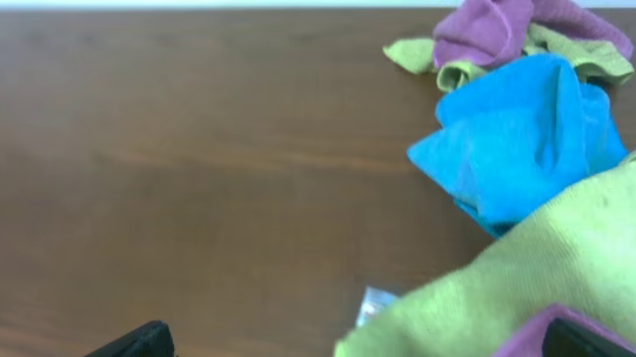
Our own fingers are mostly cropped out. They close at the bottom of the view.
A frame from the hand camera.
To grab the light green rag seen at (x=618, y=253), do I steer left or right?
right

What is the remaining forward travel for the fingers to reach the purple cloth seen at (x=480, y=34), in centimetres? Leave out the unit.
30.7

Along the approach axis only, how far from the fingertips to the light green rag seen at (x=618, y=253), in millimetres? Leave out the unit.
105

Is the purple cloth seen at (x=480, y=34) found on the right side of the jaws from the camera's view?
yes

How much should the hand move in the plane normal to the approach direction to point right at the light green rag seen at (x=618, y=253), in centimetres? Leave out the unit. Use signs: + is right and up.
(14.3, -3.5)

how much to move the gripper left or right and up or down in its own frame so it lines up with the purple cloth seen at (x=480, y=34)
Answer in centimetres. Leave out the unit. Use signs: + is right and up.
(11.3, 7.3)

